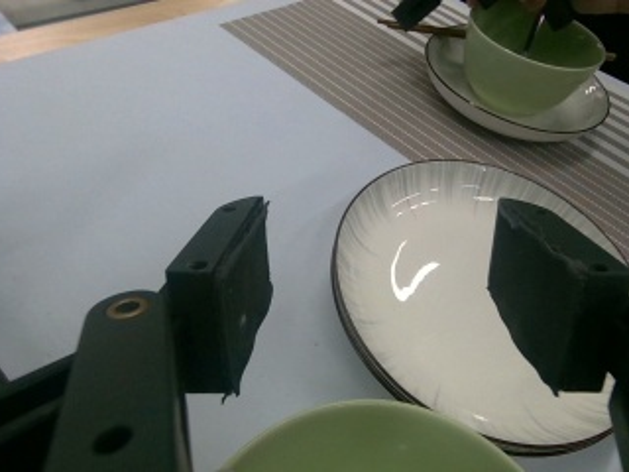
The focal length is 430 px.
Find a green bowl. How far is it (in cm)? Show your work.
Position in the image: (523, 83)
Opposite edges: (467, 41), (581, 83)
Size in pixels = sqrt((581 - 467)**2 + (83 - 41)**2) = 121 px
True size ~ 10.1 cm
Distance = focal length * true size / size in pixels = 430 * 10.1 / 121 = 35.9 cm
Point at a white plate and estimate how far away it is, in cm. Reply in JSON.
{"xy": [578, 115], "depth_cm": 39.8}
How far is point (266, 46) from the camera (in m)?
0.42
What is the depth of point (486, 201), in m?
0.30
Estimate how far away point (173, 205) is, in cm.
28.0
